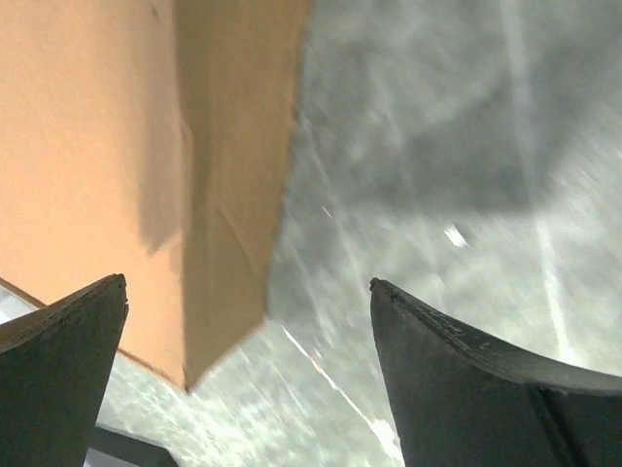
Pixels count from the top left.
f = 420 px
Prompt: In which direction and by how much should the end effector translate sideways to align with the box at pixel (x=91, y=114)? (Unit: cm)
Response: Left 4.8 cm

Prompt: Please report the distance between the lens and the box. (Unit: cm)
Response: Approximately 13.0 cm

